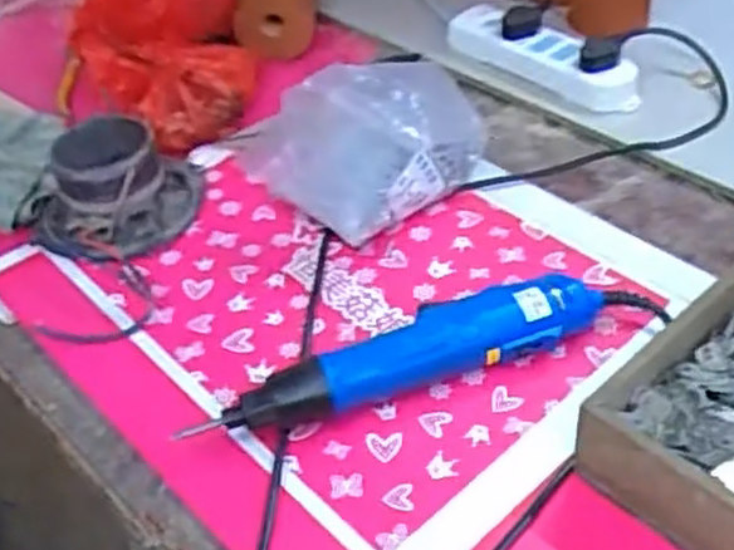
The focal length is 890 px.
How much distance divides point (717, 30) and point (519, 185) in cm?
30.4

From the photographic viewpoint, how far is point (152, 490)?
53.2 centimetres

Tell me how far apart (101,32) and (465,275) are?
386 millimetres

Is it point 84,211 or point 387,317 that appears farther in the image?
point 84,211

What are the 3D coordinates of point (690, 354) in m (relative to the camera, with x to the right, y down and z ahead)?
(0.191, 0.047, 0.518)

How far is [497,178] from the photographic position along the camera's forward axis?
72.1 centimetres

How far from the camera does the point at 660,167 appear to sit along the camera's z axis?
2.378 feet

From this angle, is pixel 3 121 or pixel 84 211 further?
pixel 3 121

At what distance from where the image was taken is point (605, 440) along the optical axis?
46.5 centimetres

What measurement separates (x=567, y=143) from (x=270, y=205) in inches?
10.12

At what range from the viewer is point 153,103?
0.78m

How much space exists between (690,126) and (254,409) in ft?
1.48

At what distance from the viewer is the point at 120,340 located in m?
0.61

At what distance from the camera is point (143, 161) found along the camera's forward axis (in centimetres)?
67.7

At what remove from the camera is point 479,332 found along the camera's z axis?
552 millimetres

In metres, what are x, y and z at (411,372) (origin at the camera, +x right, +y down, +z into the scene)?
(0.027, 0.059, 0.544)

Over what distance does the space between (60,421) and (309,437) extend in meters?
0.17

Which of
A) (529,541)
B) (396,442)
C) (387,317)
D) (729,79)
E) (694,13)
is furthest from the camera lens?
(694,13)

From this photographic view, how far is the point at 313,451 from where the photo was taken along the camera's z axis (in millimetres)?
537

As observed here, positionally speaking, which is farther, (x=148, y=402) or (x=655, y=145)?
(x=655, y=145)

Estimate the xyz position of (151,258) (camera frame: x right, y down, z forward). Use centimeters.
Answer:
(-16.3, -1.3, 68.2)

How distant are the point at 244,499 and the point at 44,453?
101.4 centimetres

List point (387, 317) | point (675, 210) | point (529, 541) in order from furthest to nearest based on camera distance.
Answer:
point (675, 210) > point (387, 317) > point (529, 541)
